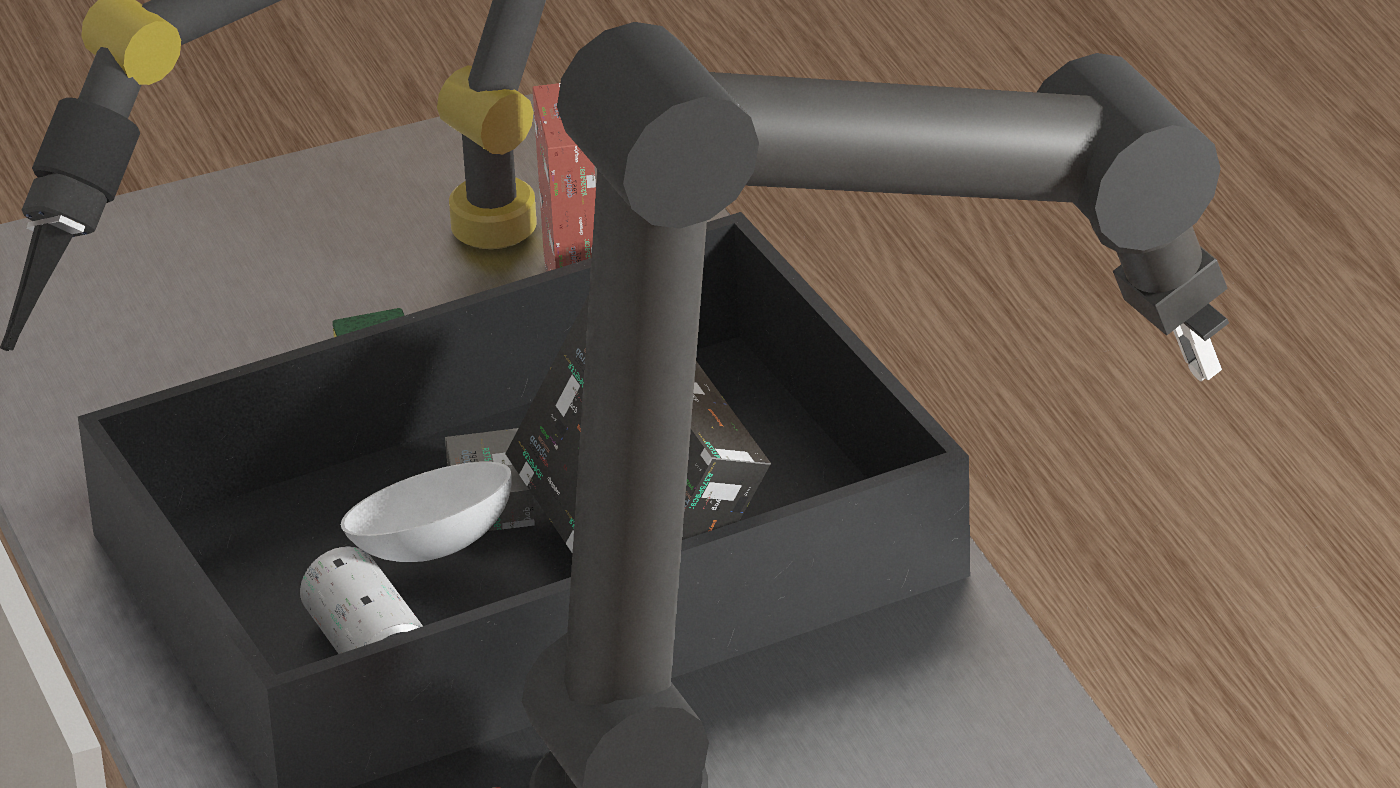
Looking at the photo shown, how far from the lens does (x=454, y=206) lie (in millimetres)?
4551

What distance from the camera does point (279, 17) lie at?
20.000ft

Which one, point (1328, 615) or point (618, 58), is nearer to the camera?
point (618, 58)

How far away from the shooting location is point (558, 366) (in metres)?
4.160

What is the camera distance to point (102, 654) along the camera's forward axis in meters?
4.107

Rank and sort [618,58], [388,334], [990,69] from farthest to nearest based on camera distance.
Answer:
[990,69] > [388,334] > [618,58]

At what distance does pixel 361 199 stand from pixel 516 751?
798mm

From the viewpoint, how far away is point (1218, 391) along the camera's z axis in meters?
5.411

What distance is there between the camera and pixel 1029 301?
5.558 meters

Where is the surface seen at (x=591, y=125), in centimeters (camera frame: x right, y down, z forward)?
(-7.5, -18.6, 356.7)

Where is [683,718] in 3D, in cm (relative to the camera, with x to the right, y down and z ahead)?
(-1.2, 24.0, 382.0)

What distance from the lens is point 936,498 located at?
408.4cm

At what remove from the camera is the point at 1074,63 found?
3768 millimetres

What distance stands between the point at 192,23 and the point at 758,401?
1.871 feet

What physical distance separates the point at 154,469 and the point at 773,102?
838 millimetres

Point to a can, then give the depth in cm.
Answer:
(353, 600), 404.2 cm

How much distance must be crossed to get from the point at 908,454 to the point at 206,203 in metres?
0.805

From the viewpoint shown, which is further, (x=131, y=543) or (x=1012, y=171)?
(x=131, y=543)
